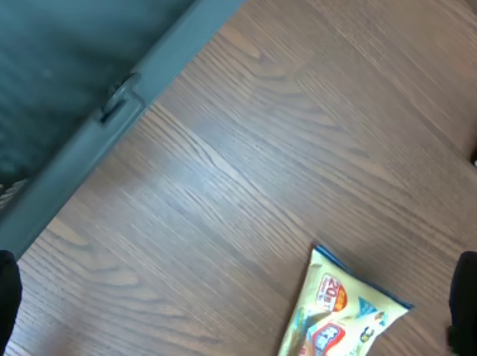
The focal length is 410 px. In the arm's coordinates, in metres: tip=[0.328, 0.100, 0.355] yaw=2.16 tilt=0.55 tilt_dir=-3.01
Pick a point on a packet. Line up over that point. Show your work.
Packet: pixel (346, 311)
Where the gripper would land: (138, 171)
Error right in the image ≈ 0.238 m
Error up in the image ≈ -0.164 m
Image right, in the arm's axes = (cos(yaw), sin(yaw)) = (cos(2.16), sin(2.16)) = (-0.556, 0.831)
Image up, in the arm's axes = (-sin(yaw), cos(yaw)) = (-0.831, -0.556)
Move = error right × image right + error up × image up = 0.238 × (-0.556, 0.831) + (-0.164) × (-0.831, -0.556) = (0.004, 0.289) m
New position = tip + move = (0.328, 0.100) + (0.004, 0.289) = (0.332, 0.389) m
Distance to move = √(0.004² + 0.289²) = 0.289 m
Lined up before moving (within 0.02 m)? 0.289 ≥ 0.02, so no
